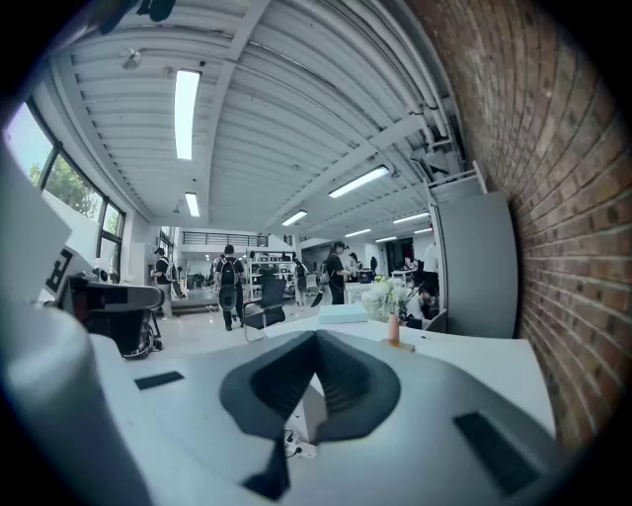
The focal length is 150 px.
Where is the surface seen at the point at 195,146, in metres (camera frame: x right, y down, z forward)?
(-1.757, -1.579, 1.493)

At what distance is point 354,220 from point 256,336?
4.52 m

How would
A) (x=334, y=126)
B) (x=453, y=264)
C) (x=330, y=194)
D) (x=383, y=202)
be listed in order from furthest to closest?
(x=383, y=202), (x=330, y=194), (x=334, y=126), (x=453, y=264)

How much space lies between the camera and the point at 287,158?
2189 millimetres

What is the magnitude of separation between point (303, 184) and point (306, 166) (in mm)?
599

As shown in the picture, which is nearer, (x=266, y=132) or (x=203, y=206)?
(x=266, y=132)

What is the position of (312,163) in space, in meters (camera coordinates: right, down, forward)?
(-0.083, -1.630, 2.369)

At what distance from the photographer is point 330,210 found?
4432 millimetres

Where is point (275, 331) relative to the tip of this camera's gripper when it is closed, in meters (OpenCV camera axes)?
(-0.248, 0.400, 0.723)

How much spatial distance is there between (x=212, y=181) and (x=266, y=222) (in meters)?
2.40

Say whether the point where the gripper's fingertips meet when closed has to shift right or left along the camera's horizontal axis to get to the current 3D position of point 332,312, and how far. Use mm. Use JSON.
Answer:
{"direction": "right", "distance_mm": 109}

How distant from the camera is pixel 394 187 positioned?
3.21 metres

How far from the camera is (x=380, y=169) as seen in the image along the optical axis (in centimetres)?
197.1

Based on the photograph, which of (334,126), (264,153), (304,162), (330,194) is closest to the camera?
(334,126)

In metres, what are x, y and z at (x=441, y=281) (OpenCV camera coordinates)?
(0.889, 0.175, 0.878)

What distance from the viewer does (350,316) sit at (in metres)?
0.91

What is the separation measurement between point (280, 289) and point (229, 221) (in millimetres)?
3725

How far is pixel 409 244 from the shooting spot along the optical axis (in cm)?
446.9

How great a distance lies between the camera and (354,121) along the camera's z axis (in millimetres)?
1509

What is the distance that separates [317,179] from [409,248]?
3694mm

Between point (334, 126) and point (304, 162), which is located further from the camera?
point (304, 162)

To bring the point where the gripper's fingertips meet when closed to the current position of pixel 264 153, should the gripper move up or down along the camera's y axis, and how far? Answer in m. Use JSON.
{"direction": "up", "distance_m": 1.665}

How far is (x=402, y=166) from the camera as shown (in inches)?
94.27

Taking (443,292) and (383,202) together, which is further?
(383,202)

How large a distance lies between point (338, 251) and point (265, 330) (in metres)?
1.87

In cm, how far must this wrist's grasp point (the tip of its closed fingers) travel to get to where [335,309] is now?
99.9

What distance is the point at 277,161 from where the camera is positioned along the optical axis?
2233 mm
